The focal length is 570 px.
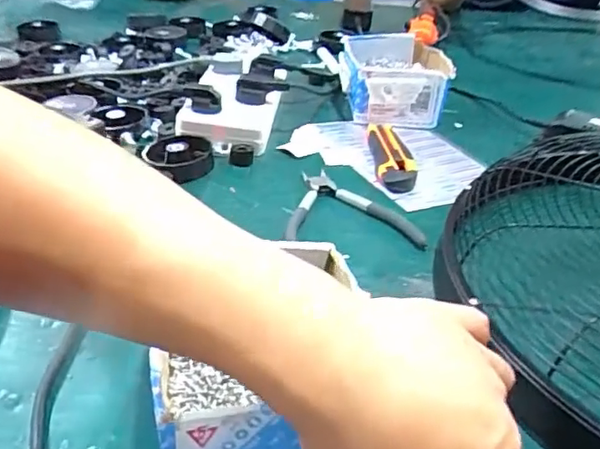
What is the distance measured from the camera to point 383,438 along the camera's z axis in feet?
0.640

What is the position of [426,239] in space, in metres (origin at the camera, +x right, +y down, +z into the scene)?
(0.108, 0.013, 0.488)

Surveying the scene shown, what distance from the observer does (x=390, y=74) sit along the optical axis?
667 millimetres

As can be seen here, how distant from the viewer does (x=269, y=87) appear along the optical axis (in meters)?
0.642

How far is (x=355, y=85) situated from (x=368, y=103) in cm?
2.6

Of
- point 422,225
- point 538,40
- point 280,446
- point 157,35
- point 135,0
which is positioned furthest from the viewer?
point 135,0

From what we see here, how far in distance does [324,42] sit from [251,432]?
0.739 metres

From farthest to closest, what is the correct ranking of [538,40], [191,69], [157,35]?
[538,40]
[157,35]
[191,69]

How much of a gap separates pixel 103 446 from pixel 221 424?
0.100 metres

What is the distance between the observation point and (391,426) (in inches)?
7.60

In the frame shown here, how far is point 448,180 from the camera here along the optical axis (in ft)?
1.959

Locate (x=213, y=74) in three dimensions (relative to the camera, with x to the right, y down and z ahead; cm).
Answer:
(-10.7, -18.5, 70.5)

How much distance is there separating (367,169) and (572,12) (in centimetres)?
71.3

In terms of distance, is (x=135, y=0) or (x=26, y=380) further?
(x=135, y=0)

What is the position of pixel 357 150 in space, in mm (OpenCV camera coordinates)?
(64, -82, 636)

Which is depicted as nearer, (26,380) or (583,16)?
(26,380)

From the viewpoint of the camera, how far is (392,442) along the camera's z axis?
7.72 inches

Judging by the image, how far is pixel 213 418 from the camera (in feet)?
0.801

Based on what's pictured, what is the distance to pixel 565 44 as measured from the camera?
0.969 m

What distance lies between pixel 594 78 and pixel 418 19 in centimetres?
29.2

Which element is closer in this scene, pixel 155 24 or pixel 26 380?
pixel 26 380

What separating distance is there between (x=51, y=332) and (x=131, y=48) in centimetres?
57.4

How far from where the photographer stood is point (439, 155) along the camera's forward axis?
0.638 meters
